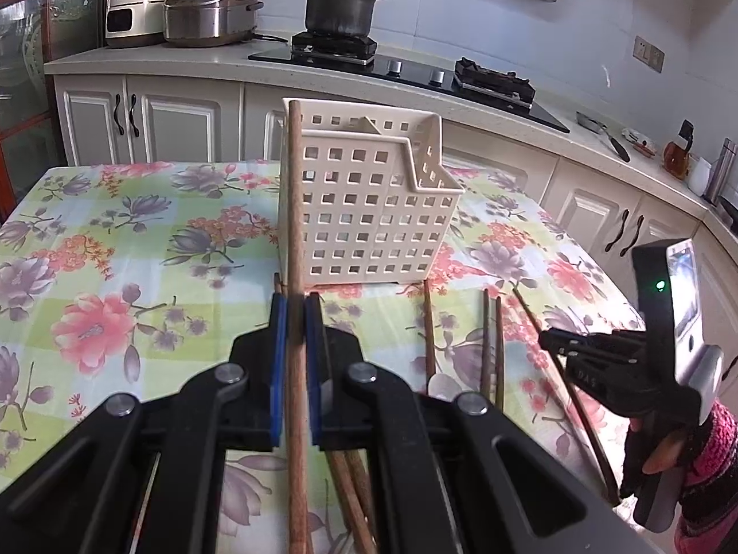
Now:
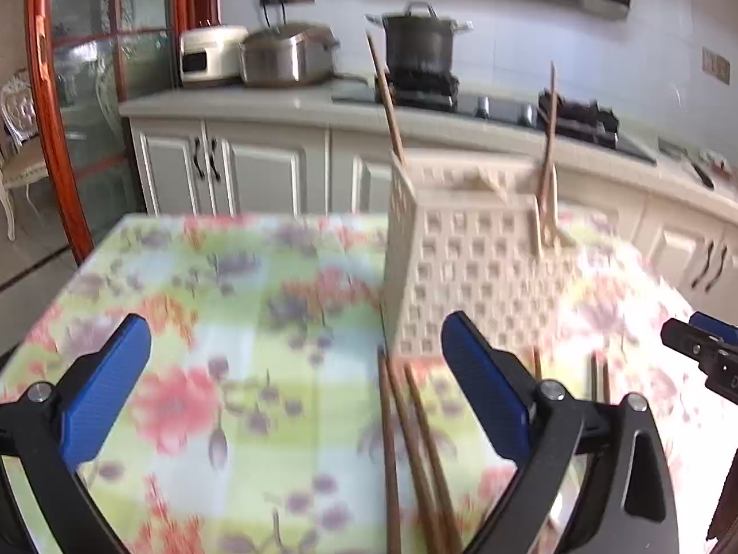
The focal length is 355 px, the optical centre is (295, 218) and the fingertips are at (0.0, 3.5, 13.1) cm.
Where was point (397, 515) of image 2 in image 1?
[294, 417]
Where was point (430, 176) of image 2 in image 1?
[319, 119]
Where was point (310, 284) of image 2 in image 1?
[214, 220]
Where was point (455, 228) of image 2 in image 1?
[332, 161]
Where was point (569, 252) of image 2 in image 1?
[452, 192]
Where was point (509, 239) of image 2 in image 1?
[385, 173]
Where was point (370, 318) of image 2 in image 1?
[267, 249]
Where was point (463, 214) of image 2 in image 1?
[339, 149]
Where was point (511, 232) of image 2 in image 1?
[386, 166]
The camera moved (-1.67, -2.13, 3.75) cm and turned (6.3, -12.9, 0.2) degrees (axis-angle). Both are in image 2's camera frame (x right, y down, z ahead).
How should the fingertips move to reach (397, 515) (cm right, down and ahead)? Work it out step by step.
Match in image 1: (294, 417)
Lens distortion: too large to triangulate
Depth by eye: about 15.0 cm
Right of the camera: about 6.1 cm
Down from the camera: about 17.8 cm
From the fingertips = (right, down, depth) - fingertips = (6.1, 17.8, 15.0) - (0.0, 3.5, 13.1) = (6.1, 14.3, 1.9) cm
Between the fingers? no
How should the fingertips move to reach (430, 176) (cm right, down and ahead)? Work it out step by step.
Match in image 1: (319, 119)
Lens distortion: too large to triangulate
Depth by eye: about 26.3 cm
Right of the camera: about 10.6 cm
Down from the camera: about -3.3 cm
From the fingertips = (right, down, depth) - fingertips = (10.6, -3.3, 26.3) - (0.0, 3.5, 13.1) = (10.6, -6.8, 13.2) cm
Between the fingers? no
